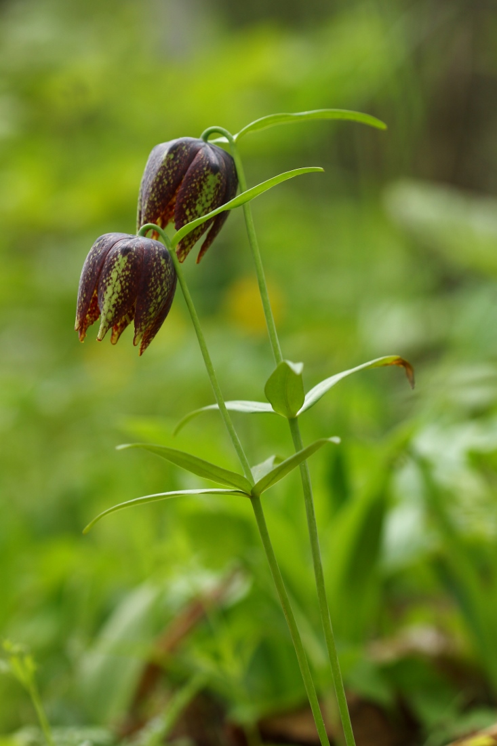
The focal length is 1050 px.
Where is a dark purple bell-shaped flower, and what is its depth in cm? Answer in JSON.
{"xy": [186, 188], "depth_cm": 24.9}
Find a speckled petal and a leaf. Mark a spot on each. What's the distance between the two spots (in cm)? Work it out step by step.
Speckled petal: at (200, 194), depth ≈ 25.0 cm
Leaf: at (162, 497), depth ≈ 23.5 cm
Gap across the image ≈ 7.1 cm
Depth gap = 25.0 − 23.5 = 1.5 cm
Straight-line distance = √(gap across the image² + depth gap²) = √(7.1² + 1.5²) = 7.3 cm
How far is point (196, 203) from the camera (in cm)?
25.1
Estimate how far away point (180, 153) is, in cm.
25.1
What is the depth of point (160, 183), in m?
0.253
